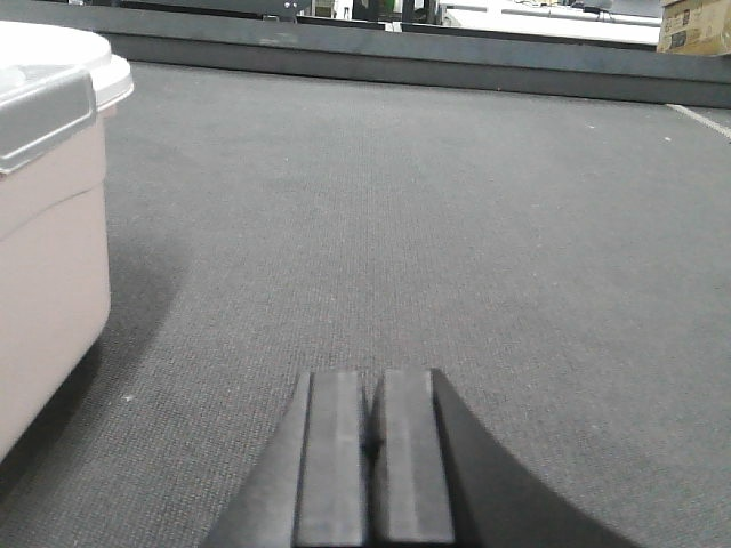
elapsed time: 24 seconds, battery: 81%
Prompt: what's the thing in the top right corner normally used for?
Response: packing and shipping stuff

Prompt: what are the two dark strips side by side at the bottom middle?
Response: they look like the fingers of the gripper holding the camera.

Prompt: What is the depth value of the brown box at <696, 25> in mm? Number only.
Response: 991

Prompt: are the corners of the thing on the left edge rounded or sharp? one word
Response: rounded

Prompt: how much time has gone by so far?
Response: 24 seconds have gone by so far.

